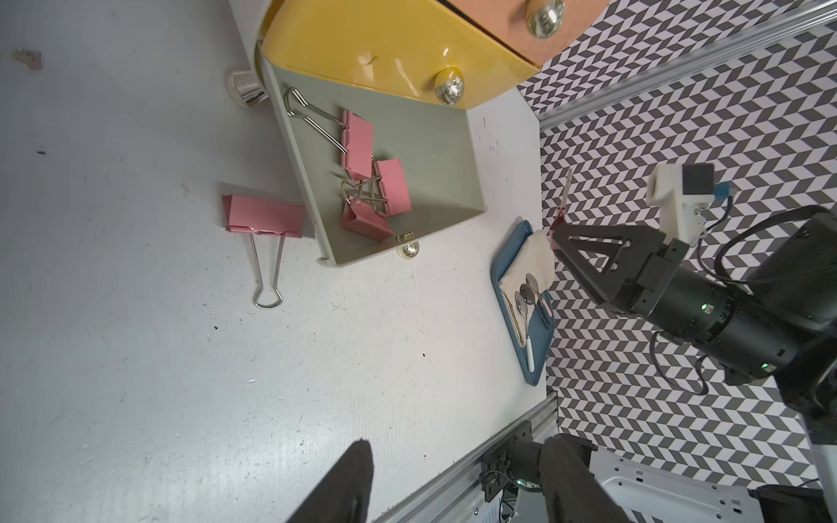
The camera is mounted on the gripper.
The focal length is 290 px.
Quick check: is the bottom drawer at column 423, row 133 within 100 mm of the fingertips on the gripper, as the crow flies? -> no
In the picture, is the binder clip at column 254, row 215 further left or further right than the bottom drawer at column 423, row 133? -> left
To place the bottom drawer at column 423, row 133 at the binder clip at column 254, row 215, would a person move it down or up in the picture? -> down
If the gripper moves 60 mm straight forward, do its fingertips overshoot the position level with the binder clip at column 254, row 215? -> no
